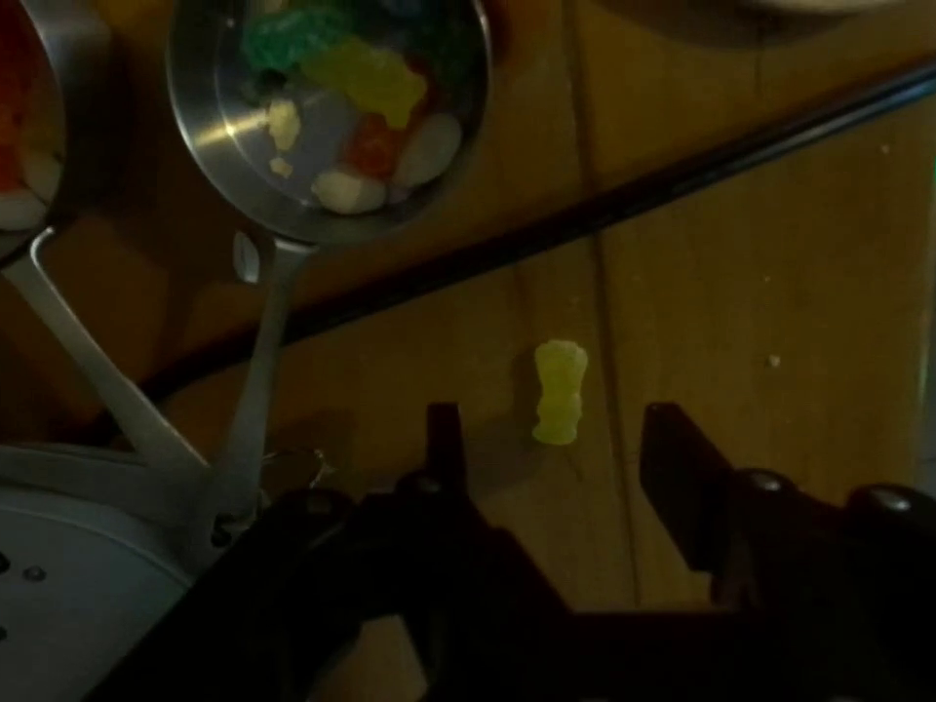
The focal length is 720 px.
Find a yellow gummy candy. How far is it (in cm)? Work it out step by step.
Position in the image: (355, 69)
Edges: (327, 51), (417, 103)
Size in pixels = sqrt((417 - 327)^2 + (103 - 51)^2) = 104 px
Physical size: about 2.1 cm
Depth = focal length * physical size / size in pixels = 720 * 2.1 / 104 = 14.5 cm
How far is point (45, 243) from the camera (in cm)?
14.8
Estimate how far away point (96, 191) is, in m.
0.157
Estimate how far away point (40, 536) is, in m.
0.153
